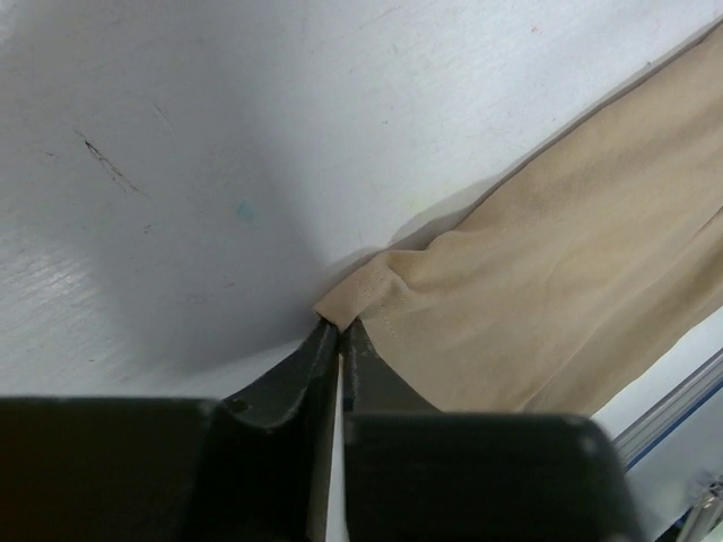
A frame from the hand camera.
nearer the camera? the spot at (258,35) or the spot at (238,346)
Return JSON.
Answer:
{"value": "spot at (258,35)"}
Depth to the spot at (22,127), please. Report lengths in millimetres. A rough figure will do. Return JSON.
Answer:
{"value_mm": 87}
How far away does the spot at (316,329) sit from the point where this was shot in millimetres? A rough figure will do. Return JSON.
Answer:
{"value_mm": 127}
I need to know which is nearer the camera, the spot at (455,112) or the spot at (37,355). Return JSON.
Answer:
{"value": "spot at (37,355)"}
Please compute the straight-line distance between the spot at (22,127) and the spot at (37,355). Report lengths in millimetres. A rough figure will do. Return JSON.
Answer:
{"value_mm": 57}
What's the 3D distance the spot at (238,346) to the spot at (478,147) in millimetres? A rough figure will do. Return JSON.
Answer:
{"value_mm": 101}
